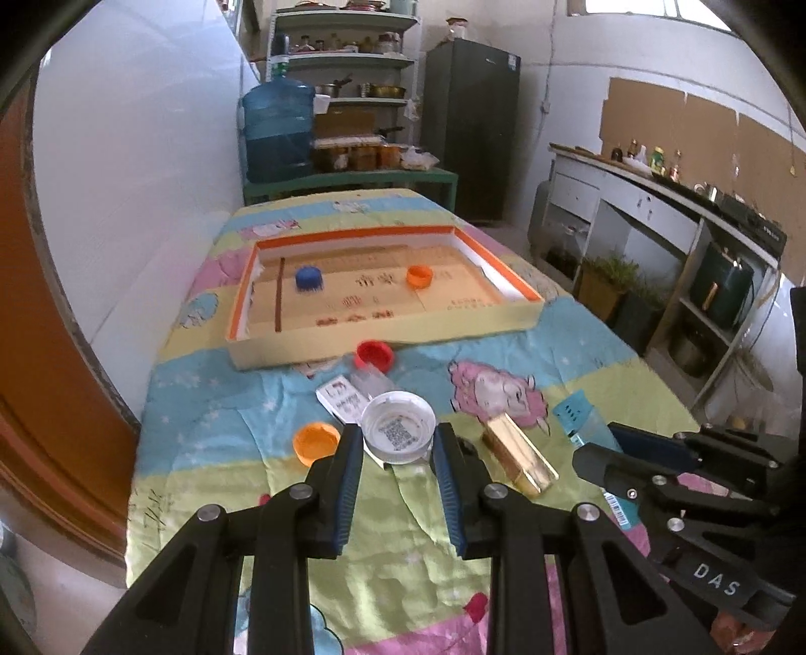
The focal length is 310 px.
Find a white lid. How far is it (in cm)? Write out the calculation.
Position in the image: (398, 423)
Edge pixels: (386, 461), (409, 392)
Size in the image = √((409 − 386)² + (461 − 392)²) = 73 px
Real size ≈ 3.1 cm
Depth = focal length × real size / size in the image = 310 × 3.1 / 73 = 13.2 cm
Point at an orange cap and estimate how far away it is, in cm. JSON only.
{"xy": [315, 440], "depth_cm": 18.7}
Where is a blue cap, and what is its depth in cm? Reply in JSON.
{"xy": [309, 276], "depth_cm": 32.1}
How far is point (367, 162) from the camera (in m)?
1.012
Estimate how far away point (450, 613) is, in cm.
11.6
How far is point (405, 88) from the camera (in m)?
1.549
